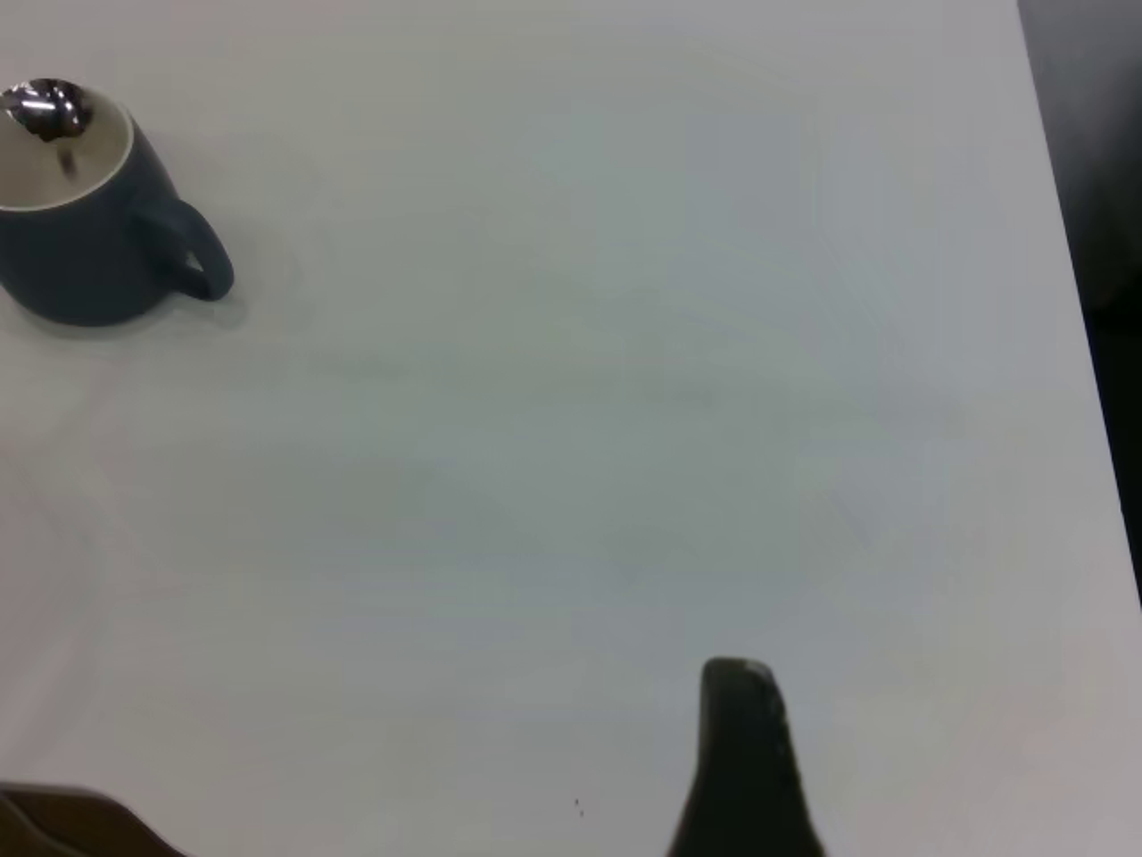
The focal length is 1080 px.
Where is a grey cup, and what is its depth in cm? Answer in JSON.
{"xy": [81, 250], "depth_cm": 50.6}
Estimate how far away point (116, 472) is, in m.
0.520
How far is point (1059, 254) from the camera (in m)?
0.590
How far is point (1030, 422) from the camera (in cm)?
54.0
